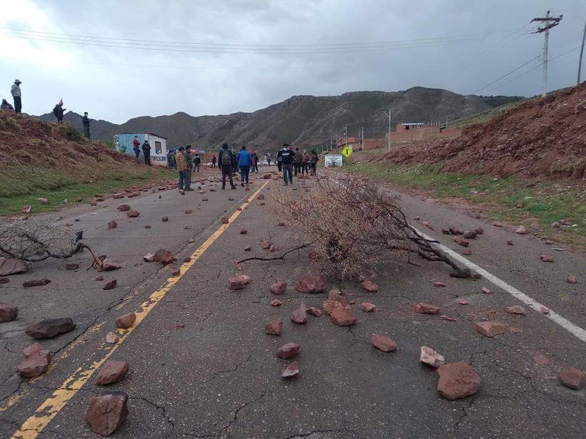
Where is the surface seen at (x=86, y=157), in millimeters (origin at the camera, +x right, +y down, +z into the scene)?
(-12168, -3648, 23797)

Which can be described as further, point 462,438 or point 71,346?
point 71,346

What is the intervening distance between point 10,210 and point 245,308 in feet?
35.9

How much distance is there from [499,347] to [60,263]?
19.4ft

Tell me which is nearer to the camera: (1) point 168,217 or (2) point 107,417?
(2) point 107,417

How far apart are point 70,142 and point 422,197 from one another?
21.8 m

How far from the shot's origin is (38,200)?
44.7ft

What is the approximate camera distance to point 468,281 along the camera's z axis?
490cm

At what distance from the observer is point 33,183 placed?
15.5m

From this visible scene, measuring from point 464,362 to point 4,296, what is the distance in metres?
4.94

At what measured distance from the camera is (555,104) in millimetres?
15516

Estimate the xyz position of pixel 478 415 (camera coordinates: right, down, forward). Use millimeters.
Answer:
(1136, 1200, 2471)

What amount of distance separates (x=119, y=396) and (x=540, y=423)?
8.29 ft

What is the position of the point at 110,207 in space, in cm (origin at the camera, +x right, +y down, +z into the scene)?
(-577, -38, 1280)

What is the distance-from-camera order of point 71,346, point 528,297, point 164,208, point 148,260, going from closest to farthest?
point 71,346
point 528,297
point 148,260
point 164,208

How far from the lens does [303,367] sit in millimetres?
3027

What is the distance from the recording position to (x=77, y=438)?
231 centimetres

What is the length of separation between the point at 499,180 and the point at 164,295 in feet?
41.6

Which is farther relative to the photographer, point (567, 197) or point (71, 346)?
point (567, 197)

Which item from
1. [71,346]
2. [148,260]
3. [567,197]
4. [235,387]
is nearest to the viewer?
[235,387]

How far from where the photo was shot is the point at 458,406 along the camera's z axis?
2.55 m

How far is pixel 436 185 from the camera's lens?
55.2 feet

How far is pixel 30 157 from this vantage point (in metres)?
18.5
